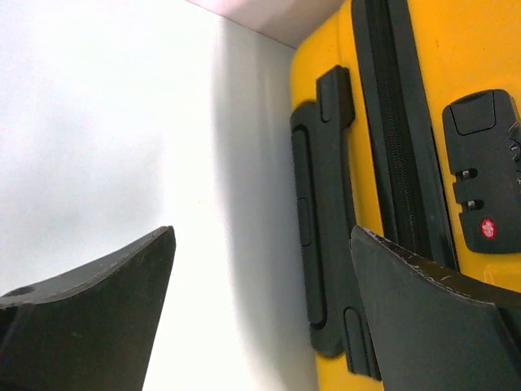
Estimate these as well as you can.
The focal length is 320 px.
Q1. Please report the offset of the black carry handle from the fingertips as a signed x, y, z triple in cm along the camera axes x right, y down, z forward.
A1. (4.4, -0.2, 8.5)

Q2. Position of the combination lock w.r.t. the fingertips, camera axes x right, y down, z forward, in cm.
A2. (10.9, -2.2, 0.6)

